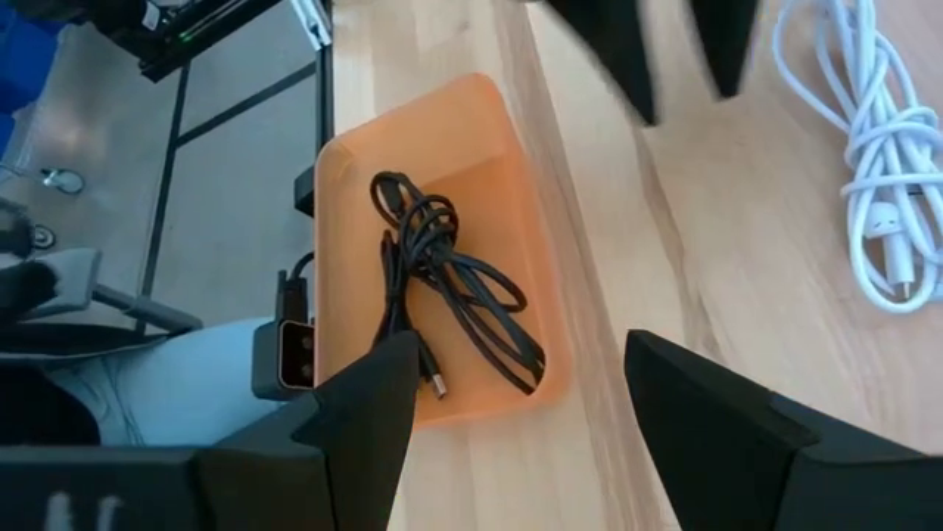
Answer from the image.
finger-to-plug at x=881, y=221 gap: 18.5 cm
